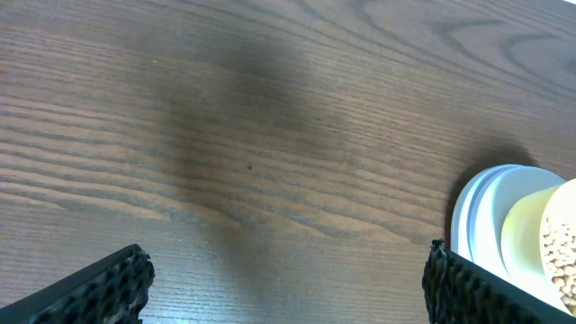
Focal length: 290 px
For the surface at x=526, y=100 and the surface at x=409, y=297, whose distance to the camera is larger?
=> surface at x=526, y=100
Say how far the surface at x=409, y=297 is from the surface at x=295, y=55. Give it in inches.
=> 10.1
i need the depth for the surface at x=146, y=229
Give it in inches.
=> 9.1
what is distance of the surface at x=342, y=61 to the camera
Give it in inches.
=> 12.0
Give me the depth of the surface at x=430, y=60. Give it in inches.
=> 13.1
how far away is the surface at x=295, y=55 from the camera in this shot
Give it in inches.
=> 11.6
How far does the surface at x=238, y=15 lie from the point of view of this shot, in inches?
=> 11.4
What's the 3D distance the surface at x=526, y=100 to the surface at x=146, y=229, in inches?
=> 17.3
